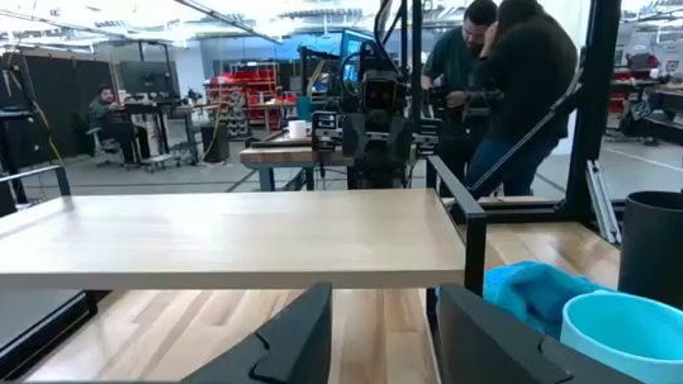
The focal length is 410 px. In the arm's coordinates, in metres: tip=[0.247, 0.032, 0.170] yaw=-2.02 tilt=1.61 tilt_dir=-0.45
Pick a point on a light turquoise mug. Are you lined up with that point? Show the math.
Light turquoise mug: at (638, 336)
Where the gripper would land, going straight down: below the image
Error right in the image: about 0.193 m
Error up in the image: about 0.162 m
Image right, in the arm's axes = (cos(yaw), sin(yaw)) = (cos(-2.02), sin(-2.02)) = (-0.434, -0.901)
Image up, in the arm's axes = (-sin(yaw), cos(yaw)) = (0.901, -0.434)
Move = error right * image right + error up * image up = 0.193 * (-0.434, -0.901) + 0.162 * (0.901, -0.434) = (0.062, -0.244) m
Target = tip + move = (0.247, 0.032) + (0.062, -0.244) = (0.309, -0.212) m
Distance to move = sqrt(0.062^2 + (-0.244)^2) = 0.252 m
Lined up (within 0.02 m)? 0.252 >= 0.02, so no
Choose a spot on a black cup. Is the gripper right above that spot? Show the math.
Black cup: at (667, 241)
Where the gripper would land, going straight down: below the image
Error right in the image: about 0.279 m
Error up in the image: about 0.261 m
Image right, in the arm's axes = (cos(yaw), sin(yaw)) = (cos(-2.02), sin(-2.02)) = (-0.434, -0.901)
Image up, in the arm's axes = (-sin(yaw), cos(yaw)) = (0.901, -0.434)
Move = error right * image right + error up * image up = 0.279 * (-0.434, -0.901) + 0.261 * (0.901, -0.434) = (0.114, -0.365) m
Target = tip + move = (0.247, 0.032) + (0.114, -0.365) = (0.361, -0.333) m
Distance to move = sqrt(0.114^2 + (-0.365)^2) = 0.382 m
Lined up (within 0.02 m)? 0.382 >= 0.02, so no
